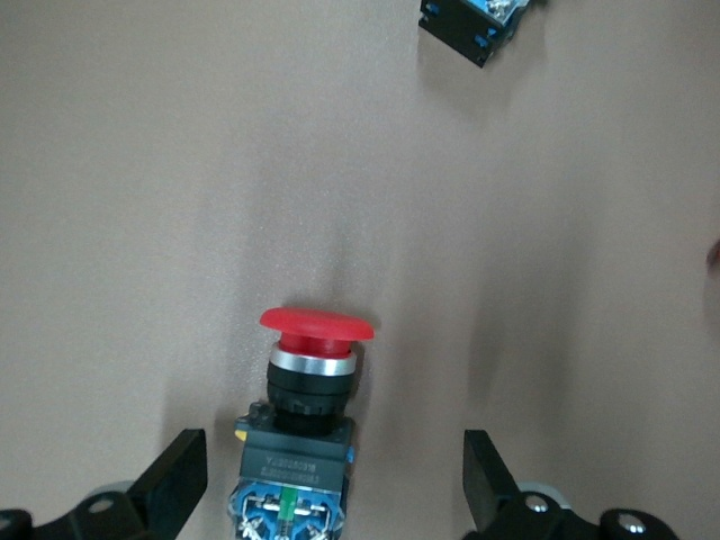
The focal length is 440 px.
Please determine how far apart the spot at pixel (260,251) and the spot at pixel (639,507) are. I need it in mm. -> around 178 mm
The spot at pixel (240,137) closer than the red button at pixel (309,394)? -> nope
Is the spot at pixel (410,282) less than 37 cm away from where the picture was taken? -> yep
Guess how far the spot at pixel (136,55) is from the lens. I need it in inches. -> around 7.1 in
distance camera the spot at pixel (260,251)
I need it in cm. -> around 17.4 cm
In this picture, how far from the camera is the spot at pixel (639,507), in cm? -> around 16.7 cm
